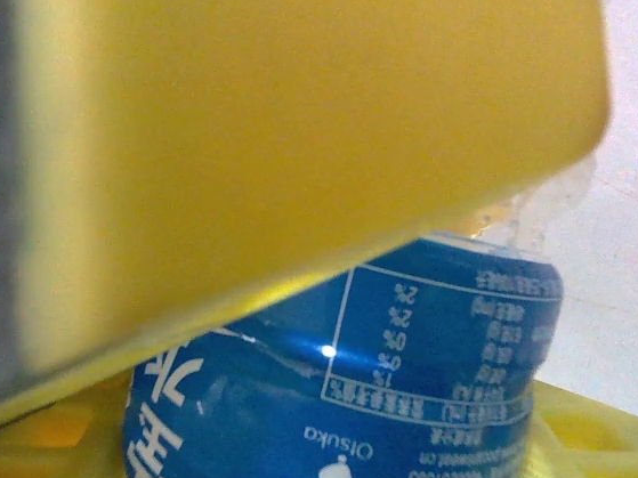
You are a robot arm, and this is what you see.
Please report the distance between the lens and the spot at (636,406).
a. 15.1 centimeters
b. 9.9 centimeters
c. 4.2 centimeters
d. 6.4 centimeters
a
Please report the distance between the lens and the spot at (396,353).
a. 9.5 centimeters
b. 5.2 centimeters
b
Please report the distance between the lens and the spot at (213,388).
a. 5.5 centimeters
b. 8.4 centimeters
a
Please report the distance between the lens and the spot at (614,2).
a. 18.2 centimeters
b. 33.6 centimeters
a
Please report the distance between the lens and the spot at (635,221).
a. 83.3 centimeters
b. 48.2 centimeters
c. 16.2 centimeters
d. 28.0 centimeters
c
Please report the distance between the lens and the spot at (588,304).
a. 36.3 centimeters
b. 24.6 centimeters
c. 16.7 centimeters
c
